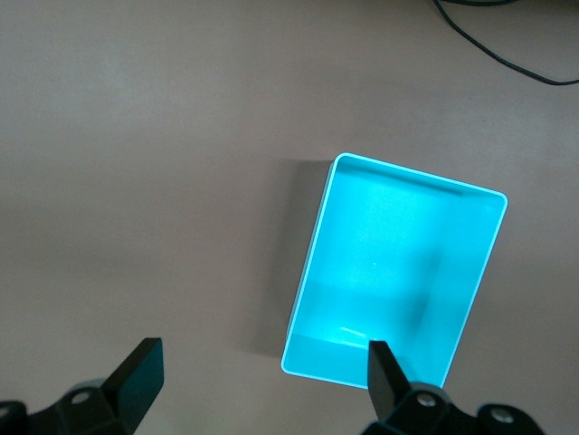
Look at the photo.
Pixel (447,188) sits 55 centimetres from the camera.
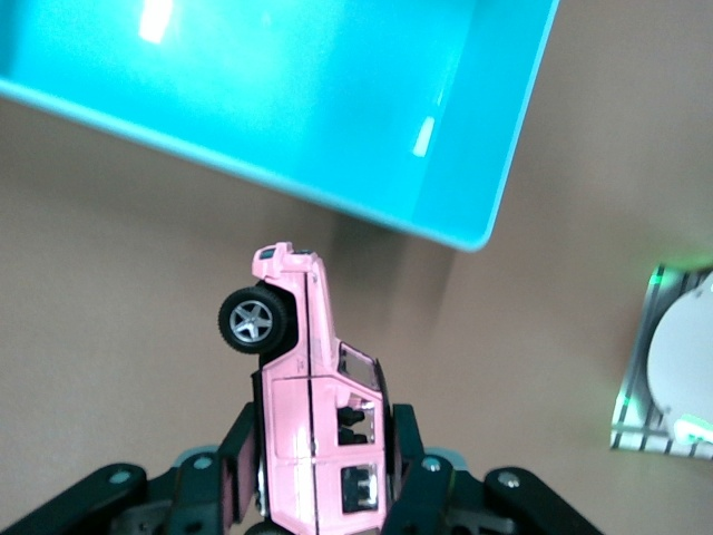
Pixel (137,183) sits 29 centimetres from the camera.
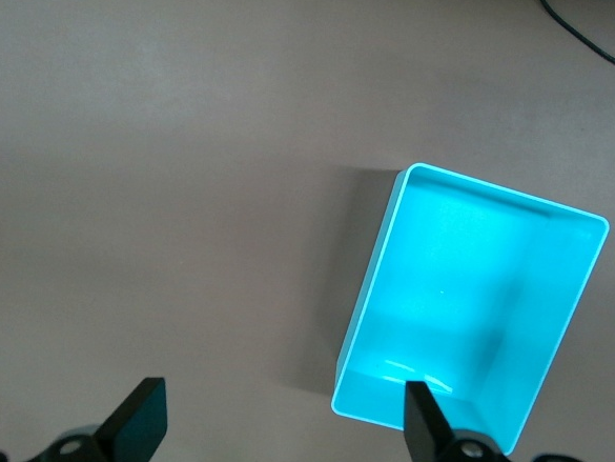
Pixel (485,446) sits 10 centimetres from the camera.
